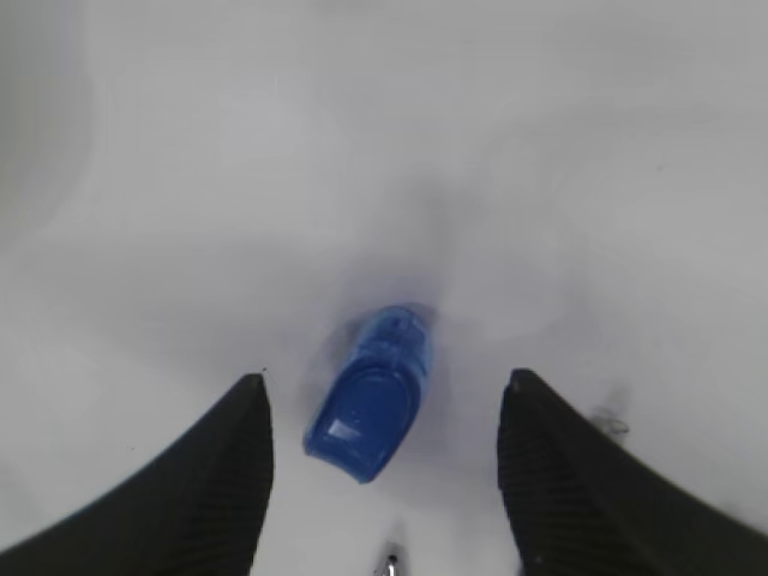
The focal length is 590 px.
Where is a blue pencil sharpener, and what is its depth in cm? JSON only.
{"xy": [373, 391], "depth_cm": 12.5}
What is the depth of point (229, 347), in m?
0.165
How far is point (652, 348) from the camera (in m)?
0.152
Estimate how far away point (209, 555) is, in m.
0.081
